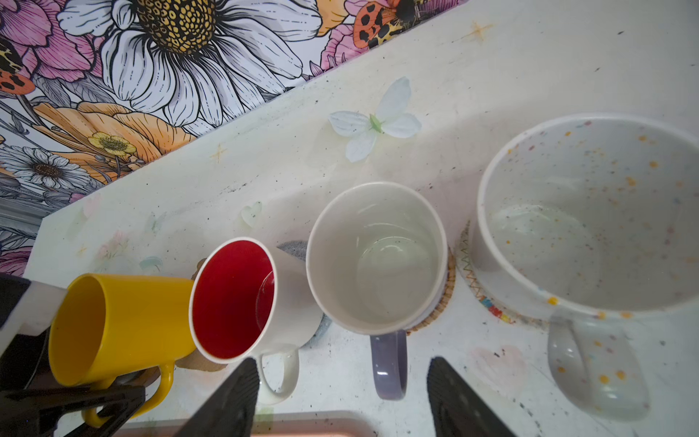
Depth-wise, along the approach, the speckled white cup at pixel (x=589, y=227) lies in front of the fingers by 9.1 centimetres.
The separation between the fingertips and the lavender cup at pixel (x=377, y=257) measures 13.7 centimetres.
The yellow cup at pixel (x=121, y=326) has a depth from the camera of 18.5 centimetres.
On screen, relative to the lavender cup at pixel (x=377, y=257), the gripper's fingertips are lower.
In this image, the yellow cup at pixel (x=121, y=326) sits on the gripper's left.
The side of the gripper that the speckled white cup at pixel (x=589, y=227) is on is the right.
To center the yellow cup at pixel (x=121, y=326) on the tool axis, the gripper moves 16.9 centimetres left and 5.6 centimetres down.
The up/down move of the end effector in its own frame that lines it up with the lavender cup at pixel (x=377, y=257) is 3.6 centimetres down.
